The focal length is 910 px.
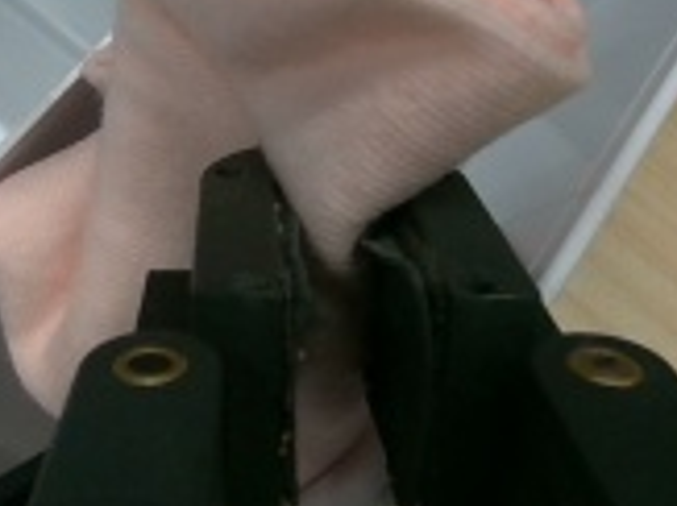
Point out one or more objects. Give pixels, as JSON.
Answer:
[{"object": "pink cloth", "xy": [346, 22]}]

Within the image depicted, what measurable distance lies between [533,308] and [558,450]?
0.012 m

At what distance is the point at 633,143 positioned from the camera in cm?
11.3

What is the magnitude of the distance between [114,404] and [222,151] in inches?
1.54

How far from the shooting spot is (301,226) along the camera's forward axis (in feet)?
0.297

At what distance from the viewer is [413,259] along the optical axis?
0.268ft

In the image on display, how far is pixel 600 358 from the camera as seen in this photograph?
72mm

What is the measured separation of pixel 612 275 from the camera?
0.204 m

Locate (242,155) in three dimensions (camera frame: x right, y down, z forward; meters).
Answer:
(-0.010, -0.010, 0.095)

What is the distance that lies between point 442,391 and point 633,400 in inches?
0.58

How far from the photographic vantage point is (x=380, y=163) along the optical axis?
0.280ft

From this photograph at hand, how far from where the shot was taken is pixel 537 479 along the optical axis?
0.232 ft

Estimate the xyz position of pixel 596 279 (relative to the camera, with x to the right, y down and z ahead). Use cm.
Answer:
(5.5, 0.5, 20.2)

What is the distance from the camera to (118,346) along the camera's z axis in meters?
0.069
